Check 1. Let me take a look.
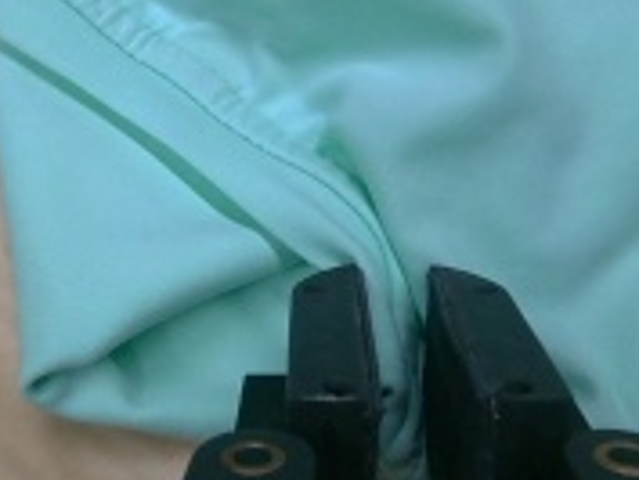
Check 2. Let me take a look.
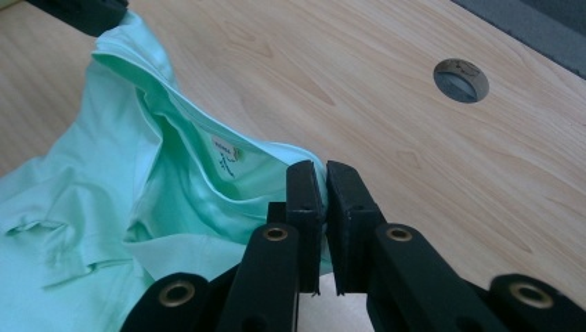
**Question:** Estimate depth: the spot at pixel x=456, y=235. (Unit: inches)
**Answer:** 8.1

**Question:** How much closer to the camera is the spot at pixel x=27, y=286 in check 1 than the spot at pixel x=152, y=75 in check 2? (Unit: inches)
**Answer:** 1.4

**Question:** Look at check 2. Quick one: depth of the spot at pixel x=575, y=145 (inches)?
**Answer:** 9.5

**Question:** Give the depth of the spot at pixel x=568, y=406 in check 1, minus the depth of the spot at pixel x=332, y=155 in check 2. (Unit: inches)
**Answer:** -6.1

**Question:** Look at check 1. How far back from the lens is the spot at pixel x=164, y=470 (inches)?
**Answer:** 3.6

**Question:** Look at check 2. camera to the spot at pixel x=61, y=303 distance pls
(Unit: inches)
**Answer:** 6.9

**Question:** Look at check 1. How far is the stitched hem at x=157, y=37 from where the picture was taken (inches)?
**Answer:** 5.2

